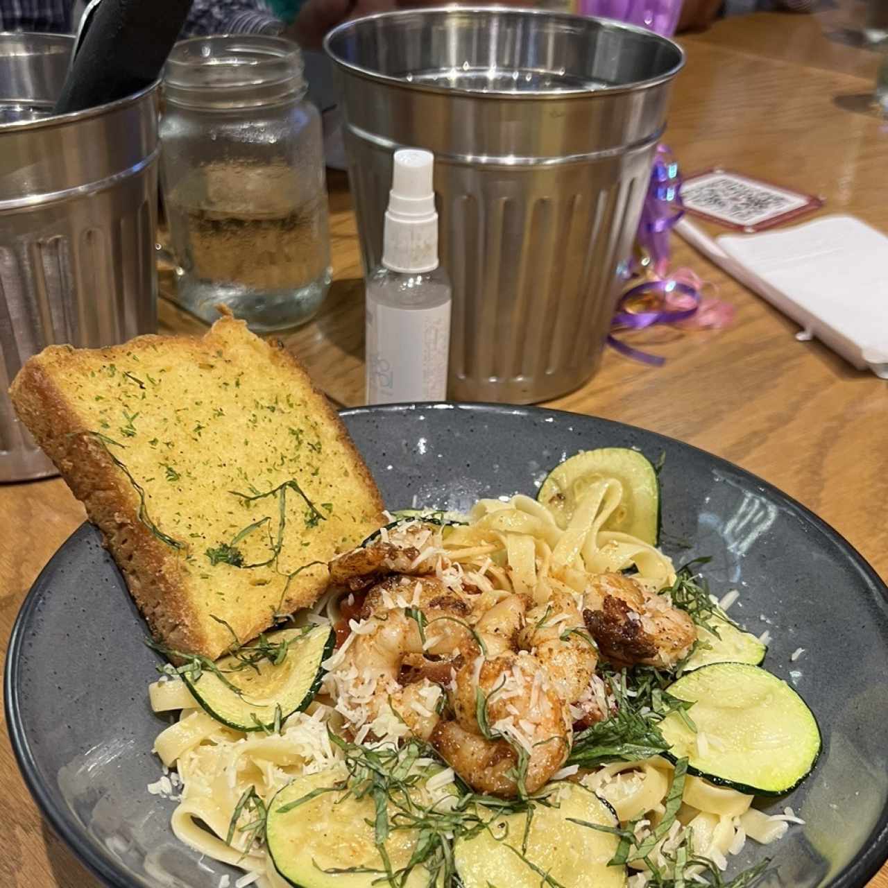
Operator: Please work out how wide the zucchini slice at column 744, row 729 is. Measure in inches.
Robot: Maybe 2.0 in.
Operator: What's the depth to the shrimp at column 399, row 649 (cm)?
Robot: Roughly 44.2 cm.
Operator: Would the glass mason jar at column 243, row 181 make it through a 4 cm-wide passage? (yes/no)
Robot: no
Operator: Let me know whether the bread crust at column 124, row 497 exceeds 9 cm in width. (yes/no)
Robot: yes
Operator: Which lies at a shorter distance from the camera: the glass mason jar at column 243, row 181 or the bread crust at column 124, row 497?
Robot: It looks like the bread crust is nearer.
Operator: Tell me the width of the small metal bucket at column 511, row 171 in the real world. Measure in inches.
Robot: 6.4 in
